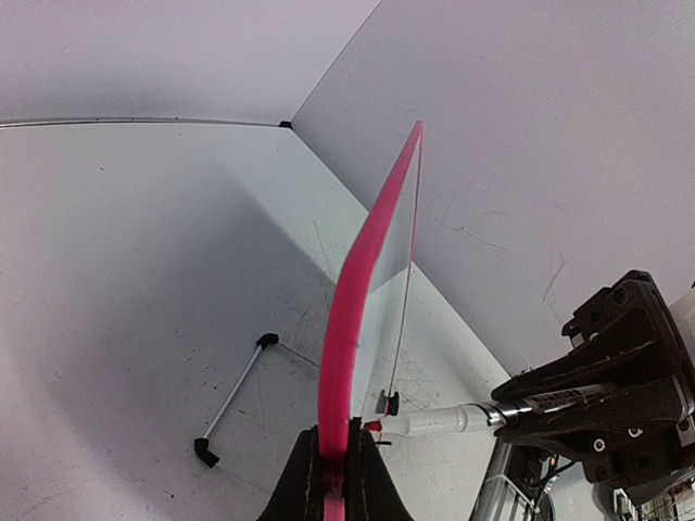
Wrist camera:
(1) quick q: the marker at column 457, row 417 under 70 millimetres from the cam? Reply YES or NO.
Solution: NO.
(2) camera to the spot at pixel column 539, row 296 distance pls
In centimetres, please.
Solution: 61.3 centimetres.
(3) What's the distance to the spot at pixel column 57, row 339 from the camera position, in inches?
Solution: 9.2 inches.
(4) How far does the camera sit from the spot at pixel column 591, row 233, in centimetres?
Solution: 54.2 centimetres.
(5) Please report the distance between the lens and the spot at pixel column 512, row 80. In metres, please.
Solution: 0.558 metres.
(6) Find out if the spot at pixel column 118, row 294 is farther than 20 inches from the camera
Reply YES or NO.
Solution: NO.
